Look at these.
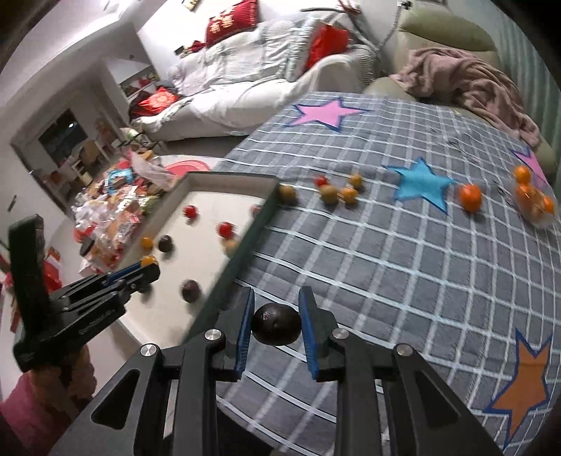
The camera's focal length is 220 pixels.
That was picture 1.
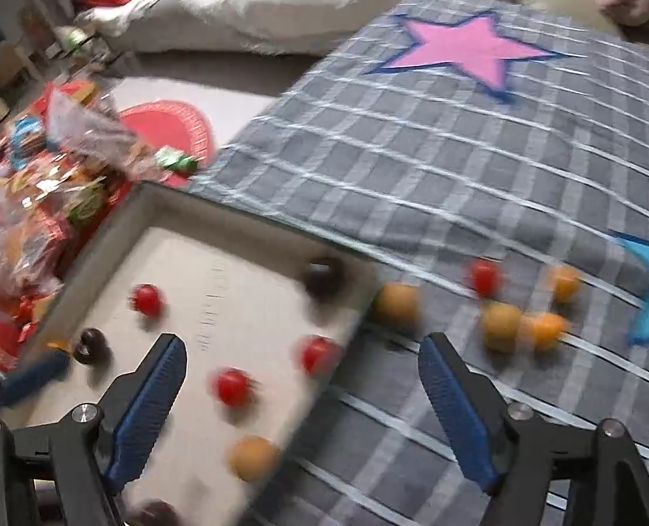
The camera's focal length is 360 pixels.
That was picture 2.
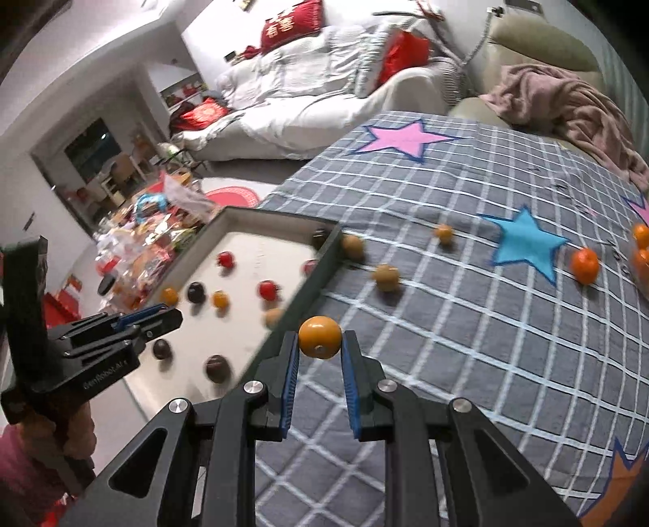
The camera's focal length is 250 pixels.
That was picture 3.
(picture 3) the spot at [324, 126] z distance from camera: 1.064 m
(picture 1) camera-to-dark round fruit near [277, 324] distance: 0.097 m
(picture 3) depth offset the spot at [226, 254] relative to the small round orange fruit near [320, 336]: 0.190 m
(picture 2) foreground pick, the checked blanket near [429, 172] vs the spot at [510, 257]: the spot at [510, 257]
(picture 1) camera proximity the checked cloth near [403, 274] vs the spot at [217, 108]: the checked cloth near [403, 274]
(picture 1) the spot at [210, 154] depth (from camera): 1.720 m
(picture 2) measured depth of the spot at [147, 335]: 0.229 m
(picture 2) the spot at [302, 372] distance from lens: 0.197 m
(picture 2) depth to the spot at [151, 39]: 1.592 m
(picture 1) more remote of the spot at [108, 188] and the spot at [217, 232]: the spot at [108, 188]
